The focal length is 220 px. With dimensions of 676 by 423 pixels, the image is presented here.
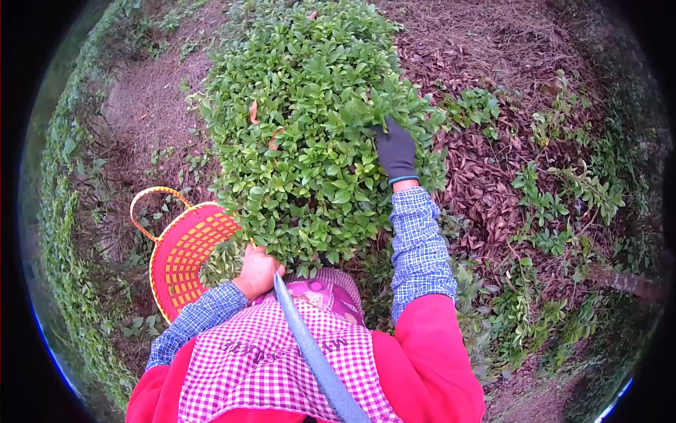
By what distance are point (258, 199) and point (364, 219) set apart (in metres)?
0.246

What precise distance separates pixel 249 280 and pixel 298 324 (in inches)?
7.11

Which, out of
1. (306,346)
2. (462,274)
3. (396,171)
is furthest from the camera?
(462,274)

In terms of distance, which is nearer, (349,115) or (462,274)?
(349,115)

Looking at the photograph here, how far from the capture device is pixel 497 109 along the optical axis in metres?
0.842

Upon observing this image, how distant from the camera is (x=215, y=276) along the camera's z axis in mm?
673

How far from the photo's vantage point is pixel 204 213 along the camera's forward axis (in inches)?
20.66

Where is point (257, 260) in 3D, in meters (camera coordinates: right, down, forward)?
(-0.193, 0.115, 0.422)

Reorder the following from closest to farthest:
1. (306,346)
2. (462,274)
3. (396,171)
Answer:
(306,346) → (396,171) → (462,274)

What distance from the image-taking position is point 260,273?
40.8 cm

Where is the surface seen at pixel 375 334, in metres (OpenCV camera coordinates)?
(0.038, 0.177, 0.257)

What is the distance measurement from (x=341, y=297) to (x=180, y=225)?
1.654 ft

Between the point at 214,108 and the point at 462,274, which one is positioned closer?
the point at 214,108

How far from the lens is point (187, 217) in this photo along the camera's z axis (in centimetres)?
48.9

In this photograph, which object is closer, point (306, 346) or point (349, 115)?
point (306, 346)

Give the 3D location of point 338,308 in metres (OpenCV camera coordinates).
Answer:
(-0.022, 0.225, 0.434)

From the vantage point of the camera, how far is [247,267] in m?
0.415

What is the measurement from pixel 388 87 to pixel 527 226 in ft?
3.449

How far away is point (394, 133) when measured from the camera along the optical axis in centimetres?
39.8

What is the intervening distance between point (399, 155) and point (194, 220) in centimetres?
58.2

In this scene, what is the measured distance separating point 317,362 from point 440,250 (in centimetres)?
26.3

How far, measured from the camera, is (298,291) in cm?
45.1

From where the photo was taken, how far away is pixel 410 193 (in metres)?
0.377
